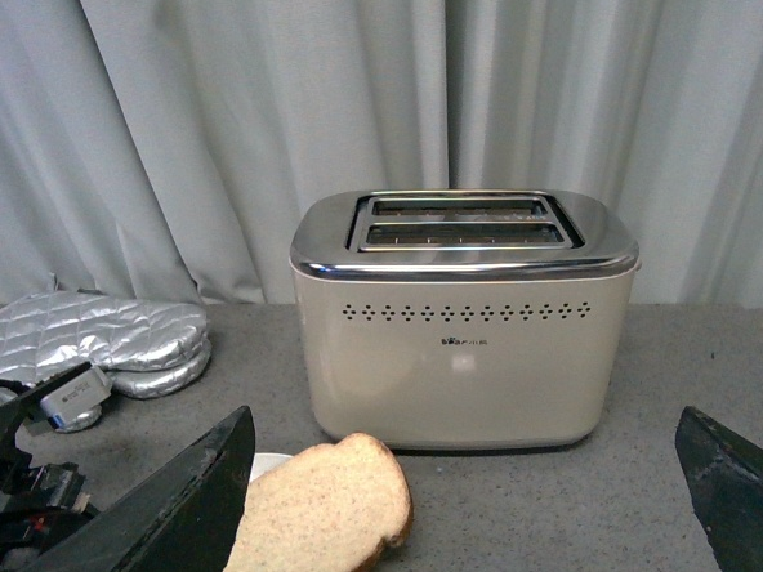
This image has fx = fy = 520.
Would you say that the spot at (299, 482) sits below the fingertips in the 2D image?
Yes

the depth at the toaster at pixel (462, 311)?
34.8 centimeters

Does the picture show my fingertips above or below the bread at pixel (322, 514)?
Above

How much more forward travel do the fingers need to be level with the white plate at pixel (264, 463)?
21.3 centimeters

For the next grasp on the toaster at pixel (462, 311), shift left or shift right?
Right

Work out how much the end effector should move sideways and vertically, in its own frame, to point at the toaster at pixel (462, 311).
2.4 centimeters to the right, then 10.8 centimeters down

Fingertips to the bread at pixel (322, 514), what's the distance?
29.0 centimeters

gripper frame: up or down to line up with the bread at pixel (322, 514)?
Down

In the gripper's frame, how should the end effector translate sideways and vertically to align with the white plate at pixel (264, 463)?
12.7 centimeters to the left, then 24.3 centimeters down

